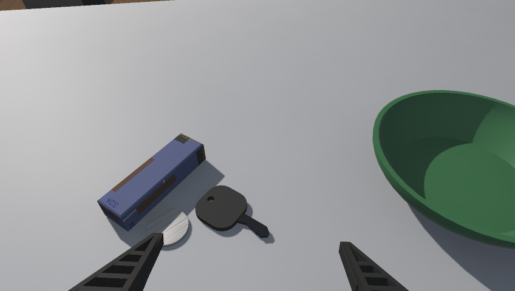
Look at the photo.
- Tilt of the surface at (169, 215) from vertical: 90 deg
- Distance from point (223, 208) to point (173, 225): 27 millimetres
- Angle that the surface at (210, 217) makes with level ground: 0 deg
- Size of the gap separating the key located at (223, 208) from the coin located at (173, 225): 5 millimetres
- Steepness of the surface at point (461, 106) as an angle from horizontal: 62 deg
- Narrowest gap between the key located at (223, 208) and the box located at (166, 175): 19 millimetres
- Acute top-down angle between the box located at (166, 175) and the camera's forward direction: 34 deg
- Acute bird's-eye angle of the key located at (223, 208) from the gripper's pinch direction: 32 deg
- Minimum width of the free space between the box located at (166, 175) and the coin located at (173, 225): 4 millimetres
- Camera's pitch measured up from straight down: 46 deg
